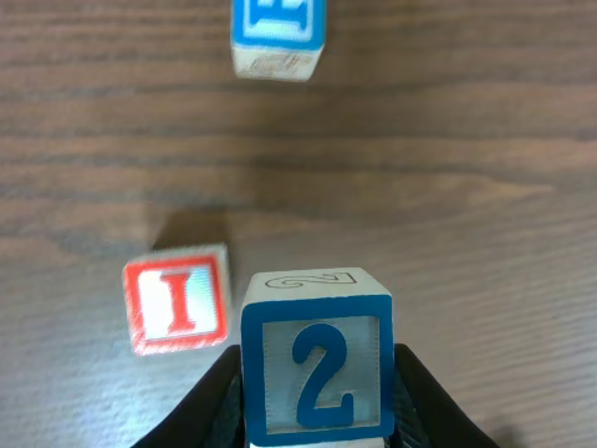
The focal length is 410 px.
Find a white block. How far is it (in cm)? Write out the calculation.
Position in the image: (277, 25)
Endpoints: (231, 40), (323, 40)
Span in the image = 323 - 231 = 92 px
Real span ≈ 3.0 cm
Depth = focal length · real span / span in the image = 410 · 3.0 / 92 = 13.4 cm
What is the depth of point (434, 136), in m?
0.171
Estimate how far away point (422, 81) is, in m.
0.170
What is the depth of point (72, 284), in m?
0.153
